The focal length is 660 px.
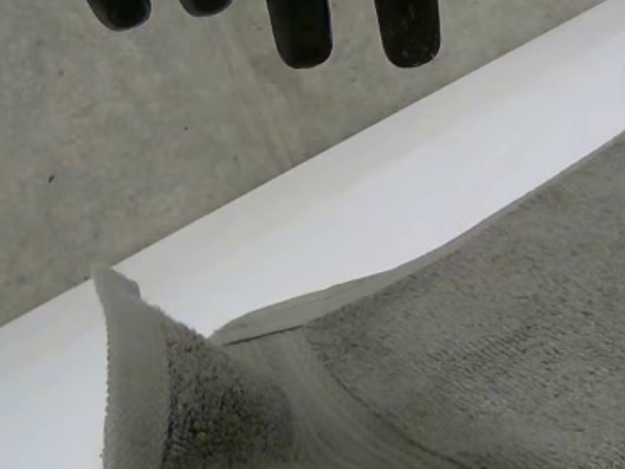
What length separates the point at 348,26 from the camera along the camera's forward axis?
0.714 meters

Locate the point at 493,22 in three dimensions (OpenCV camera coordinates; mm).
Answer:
(222, -262, 781)

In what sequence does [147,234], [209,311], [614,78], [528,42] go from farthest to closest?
[528,42], [147,234], [614,78], [209,311]

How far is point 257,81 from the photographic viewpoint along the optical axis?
2.265 feet

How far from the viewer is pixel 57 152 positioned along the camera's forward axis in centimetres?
63.7

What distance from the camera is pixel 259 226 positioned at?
1.987 feet

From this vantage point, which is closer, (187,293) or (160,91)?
(187,293)

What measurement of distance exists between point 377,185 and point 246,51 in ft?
0.720

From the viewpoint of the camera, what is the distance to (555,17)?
0.813 meters

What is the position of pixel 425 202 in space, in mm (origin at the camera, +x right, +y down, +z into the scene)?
(88, -25, 505)

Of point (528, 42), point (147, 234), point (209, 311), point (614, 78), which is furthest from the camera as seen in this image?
point (528, 42)

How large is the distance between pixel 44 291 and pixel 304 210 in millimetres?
262

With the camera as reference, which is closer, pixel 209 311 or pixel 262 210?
pixel 209 311

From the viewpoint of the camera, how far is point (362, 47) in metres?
0.725

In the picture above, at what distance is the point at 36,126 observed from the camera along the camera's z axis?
0.627 meters

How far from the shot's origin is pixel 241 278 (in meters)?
0.522

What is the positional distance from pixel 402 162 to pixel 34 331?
352 mm

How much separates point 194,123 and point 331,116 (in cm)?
14.9

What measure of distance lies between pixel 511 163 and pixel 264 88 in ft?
0.974

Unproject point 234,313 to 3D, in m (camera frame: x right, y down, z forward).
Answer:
(-0.053, 0.055, 0.476)

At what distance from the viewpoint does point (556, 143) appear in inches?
19.74

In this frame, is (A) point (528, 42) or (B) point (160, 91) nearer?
(B) point (160, 91)

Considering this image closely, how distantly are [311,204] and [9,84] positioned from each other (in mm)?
287
